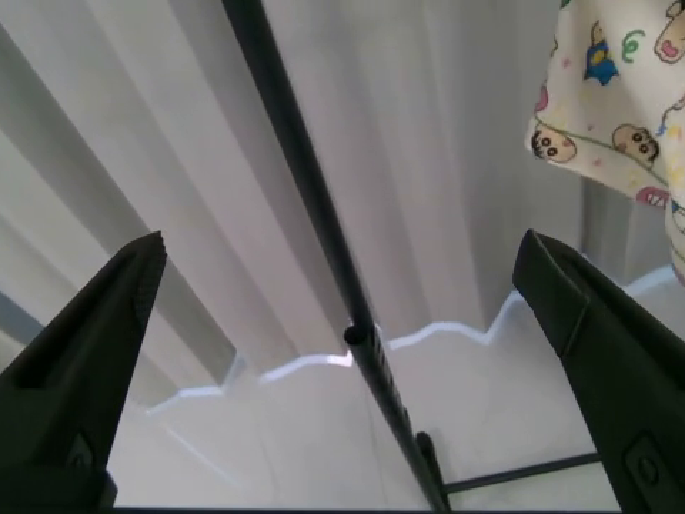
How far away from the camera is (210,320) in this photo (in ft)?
3.903

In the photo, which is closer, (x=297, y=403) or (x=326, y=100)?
(x=326, y=100)

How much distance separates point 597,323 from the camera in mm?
167

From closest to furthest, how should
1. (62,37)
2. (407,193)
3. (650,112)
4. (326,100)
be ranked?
(650,112) → (62,37) → (326,100) → (407,193)

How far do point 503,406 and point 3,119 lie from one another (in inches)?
45.83

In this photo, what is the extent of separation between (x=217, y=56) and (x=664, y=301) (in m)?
1.141

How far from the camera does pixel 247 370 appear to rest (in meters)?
1.302

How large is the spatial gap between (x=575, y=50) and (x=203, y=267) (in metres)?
0.823

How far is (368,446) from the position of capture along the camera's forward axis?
3.623 ft

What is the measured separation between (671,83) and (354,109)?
20.73 inches

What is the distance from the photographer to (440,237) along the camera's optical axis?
1.076 meters

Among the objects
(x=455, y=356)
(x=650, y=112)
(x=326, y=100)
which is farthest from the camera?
(x=455, y=356)

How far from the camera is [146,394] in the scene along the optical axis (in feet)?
4.209

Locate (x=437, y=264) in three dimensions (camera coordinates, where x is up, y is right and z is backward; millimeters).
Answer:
(-20, 224, -1138)

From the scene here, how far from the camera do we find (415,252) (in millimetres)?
1117

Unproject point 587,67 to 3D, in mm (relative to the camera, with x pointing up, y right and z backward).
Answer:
(183, 235, -467)

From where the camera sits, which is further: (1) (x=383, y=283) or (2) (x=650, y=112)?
(1) (x=383, y=283)

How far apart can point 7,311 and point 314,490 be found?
0.946m

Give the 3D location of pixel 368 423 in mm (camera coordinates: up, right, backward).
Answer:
(-410, 61, -1141)

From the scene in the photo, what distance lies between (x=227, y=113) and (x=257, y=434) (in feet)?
2.667

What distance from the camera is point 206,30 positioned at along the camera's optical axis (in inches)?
27.45

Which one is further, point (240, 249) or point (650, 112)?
point (240, 249)

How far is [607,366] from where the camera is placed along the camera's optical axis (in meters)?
0.161
